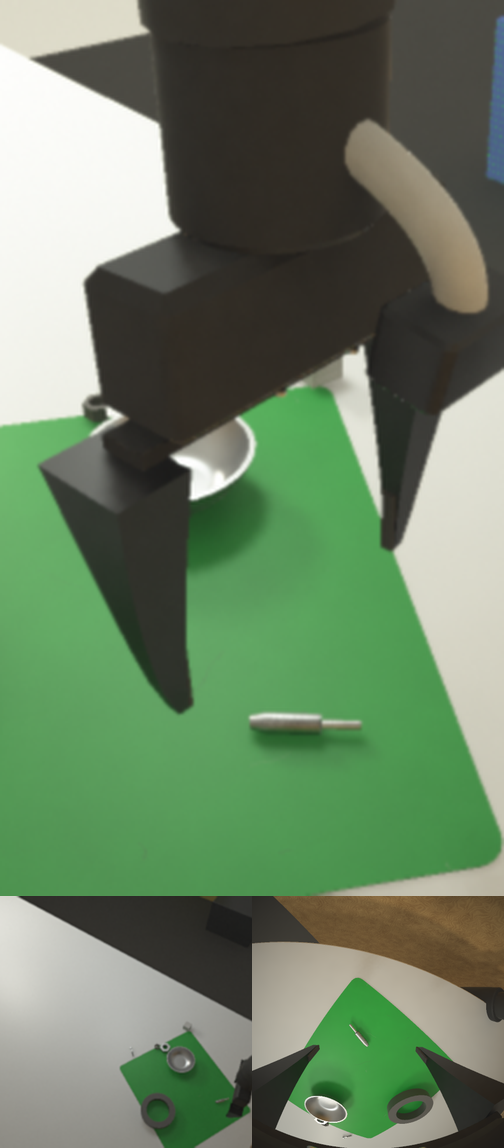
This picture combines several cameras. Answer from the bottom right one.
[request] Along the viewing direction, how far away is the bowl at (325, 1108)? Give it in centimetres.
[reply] 24.8 cm.
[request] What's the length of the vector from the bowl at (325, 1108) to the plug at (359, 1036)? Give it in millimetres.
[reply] 217 mm.
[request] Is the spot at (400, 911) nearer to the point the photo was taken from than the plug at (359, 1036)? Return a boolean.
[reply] False
